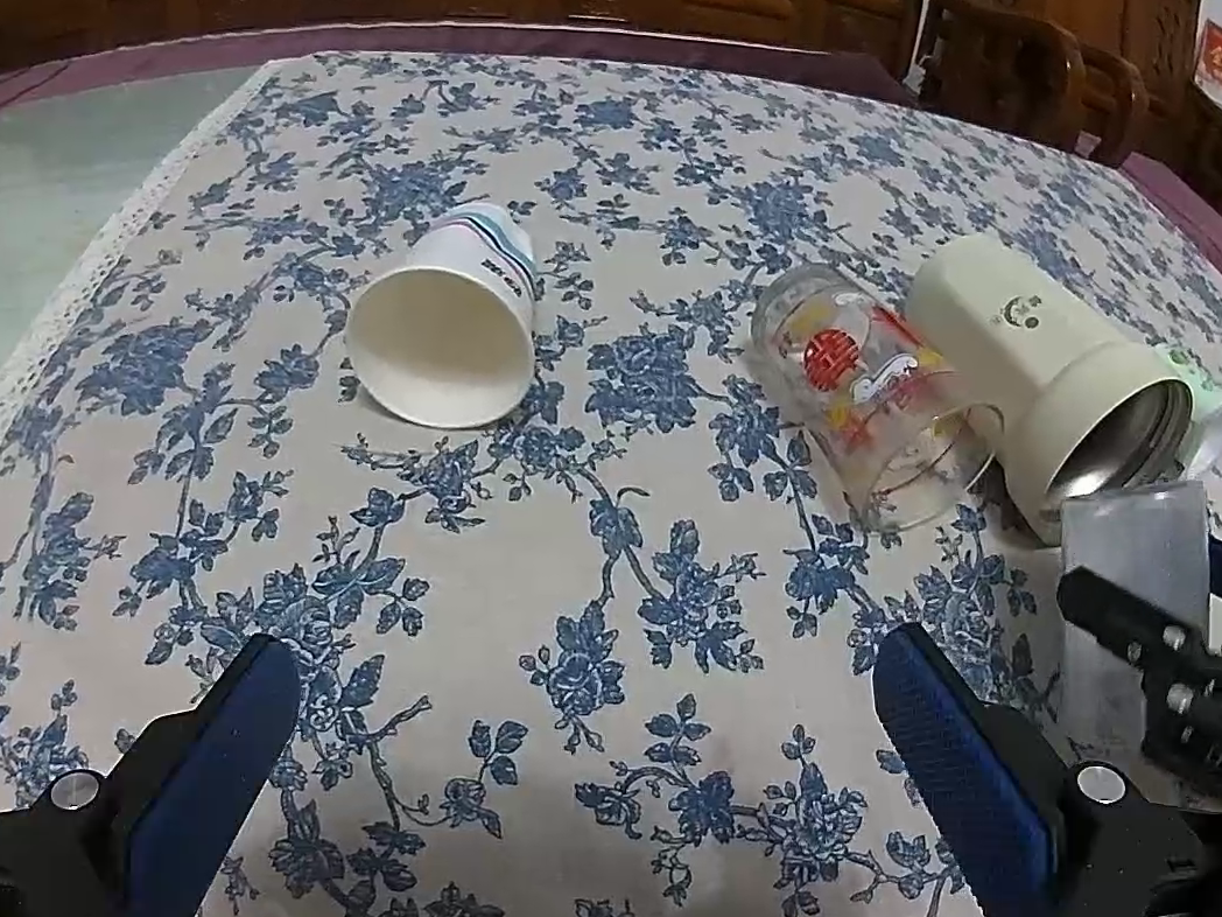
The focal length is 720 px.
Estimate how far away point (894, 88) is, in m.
1.054
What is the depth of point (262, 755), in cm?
9.4
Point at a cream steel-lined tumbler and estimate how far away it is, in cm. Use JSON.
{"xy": [1047, 380], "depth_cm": 23.4}
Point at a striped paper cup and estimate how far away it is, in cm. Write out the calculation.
Pixel: (443, 334)
Edges: (398, 262), (524, 397)
Span in the image = sqrt((524 - 398)^2 + (397 - 262)^2) = 185 px
True span ≈ 6.9 cm
Depth = focal length * true span / span in the image = 720 * 6.9 / 185 = 26.9 cm
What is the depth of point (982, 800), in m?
0.074
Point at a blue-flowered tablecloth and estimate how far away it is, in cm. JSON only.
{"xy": [545, 609], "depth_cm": 22.7}
